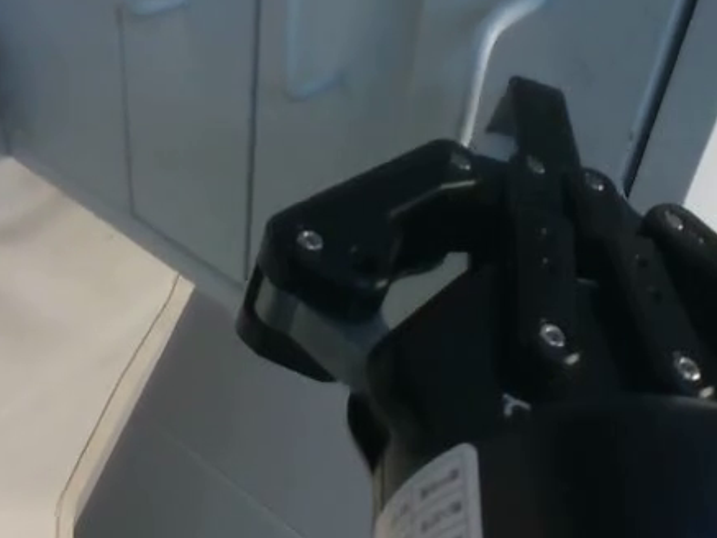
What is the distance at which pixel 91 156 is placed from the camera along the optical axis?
48.4cm

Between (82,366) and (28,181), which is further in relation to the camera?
(82,366)

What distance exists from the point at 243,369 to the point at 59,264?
0.752 metres

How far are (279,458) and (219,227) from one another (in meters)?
0.947

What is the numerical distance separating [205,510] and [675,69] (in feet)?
4.332

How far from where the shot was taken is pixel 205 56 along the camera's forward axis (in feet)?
1.282

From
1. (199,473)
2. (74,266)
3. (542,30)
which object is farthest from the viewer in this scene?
(199,473)

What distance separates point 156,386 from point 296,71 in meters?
1.156

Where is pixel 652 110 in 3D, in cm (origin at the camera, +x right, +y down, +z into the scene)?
(7.9, -4.3, 26.8)

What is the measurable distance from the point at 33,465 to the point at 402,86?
458mm

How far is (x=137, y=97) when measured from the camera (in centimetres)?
43.5

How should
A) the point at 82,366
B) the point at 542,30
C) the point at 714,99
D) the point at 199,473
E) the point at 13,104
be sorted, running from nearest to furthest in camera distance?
the point at 714,99 < the point at 542,30 < the point at 13,104 < the point at 82,366 < the point at 199,473

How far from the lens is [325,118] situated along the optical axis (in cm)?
36.4

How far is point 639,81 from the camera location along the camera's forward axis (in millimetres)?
265

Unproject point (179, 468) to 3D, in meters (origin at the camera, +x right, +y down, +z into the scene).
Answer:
(-0.263, 0.294, 1.483)

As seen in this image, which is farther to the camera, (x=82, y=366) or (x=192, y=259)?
(x=82, y=366)

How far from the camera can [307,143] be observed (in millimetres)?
377

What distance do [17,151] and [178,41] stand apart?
172 millimetres

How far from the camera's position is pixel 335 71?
0.349 meters

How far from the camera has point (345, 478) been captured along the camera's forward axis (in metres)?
1.286

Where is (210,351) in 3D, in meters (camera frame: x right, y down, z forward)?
(-0.201, 0.113, 1.369)

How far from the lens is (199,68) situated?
1.303ft
